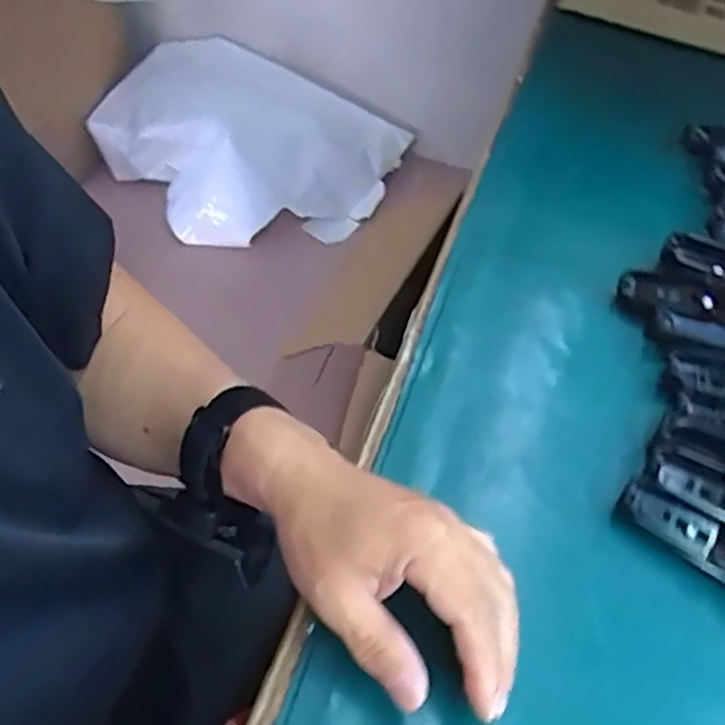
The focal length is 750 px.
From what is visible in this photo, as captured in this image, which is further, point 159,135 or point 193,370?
point 159,135

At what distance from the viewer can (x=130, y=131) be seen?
1.650 meters

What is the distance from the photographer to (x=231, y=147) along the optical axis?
160.0cm

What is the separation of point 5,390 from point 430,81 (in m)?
1.553

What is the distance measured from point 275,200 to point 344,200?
15.1 centimetres

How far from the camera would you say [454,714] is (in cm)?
37.3

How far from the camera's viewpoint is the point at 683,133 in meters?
0.657

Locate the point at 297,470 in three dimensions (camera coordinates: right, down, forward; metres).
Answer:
(-0.032, 0.053, 0.369)

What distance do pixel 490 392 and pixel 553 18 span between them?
0.525m

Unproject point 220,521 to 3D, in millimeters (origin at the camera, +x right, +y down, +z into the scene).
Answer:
(-77, 87, 407)

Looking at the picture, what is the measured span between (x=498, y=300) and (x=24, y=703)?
39.1 centimetres

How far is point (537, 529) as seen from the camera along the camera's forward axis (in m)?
0.432

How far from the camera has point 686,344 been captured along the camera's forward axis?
492 mm

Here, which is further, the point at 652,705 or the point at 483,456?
the point at 483,456

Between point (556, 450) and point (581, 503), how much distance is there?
0.034 m

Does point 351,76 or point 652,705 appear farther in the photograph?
point 351,76

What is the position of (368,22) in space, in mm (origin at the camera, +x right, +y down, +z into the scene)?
(13, -782, 1717)

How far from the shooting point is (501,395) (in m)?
0.471

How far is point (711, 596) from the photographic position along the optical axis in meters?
0.401

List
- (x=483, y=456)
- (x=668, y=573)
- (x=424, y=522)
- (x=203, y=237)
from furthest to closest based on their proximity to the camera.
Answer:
(x=203, y=237) > (x=483, y=456) > (x=668, y=573) > (x=424, y=522)

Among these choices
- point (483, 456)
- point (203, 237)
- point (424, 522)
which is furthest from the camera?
point (203, 237)

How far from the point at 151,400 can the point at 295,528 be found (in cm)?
13.2

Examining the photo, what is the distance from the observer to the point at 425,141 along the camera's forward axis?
70.20 inches
